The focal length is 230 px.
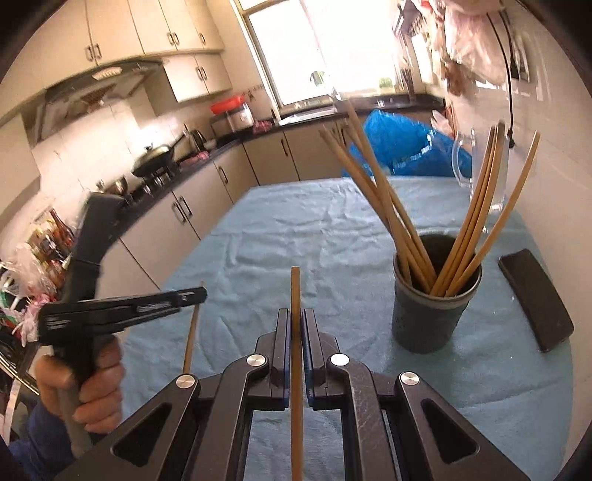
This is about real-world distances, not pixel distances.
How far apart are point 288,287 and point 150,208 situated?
967 mm

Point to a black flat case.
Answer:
[534,296]

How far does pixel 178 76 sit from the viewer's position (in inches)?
45.14

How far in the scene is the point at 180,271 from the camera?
0.448 m

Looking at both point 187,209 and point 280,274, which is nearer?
point 280,274

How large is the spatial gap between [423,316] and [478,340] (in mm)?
114

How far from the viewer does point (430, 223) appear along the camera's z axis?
339 millimetres

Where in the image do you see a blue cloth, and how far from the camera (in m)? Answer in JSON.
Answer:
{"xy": [296, 236], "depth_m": 0.420}

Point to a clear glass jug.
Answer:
(477,166)

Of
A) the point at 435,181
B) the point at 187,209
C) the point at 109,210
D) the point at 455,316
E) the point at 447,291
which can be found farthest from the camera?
the point at 187,209

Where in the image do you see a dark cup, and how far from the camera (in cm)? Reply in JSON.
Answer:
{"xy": [433, 307], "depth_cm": 14.4}

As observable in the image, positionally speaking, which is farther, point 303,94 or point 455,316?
point 303,94

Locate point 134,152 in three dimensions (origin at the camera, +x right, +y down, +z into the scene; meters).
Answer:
(-1.155, -0.762, 1.246)

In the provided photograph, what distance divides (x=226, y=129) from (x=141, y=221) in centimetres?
98.8

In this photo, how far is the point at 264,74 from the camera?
5.197ft

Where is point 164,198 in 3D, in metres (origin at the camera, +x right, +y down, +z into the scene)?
(-0.660, -0.299, 1.018)

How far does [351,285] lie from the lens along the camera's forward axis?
0.300 m

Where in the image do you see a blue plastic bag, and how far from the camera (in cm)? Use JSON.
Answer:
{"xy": [400, 144], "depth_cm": 65.3}

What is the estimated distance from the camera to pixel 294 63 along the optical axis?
1494 mm

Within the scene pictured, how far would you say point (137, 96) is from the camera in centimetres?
113.0

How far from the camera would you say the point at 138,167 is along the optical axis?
3.530 feet

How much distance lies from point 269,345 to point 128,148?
1799mm
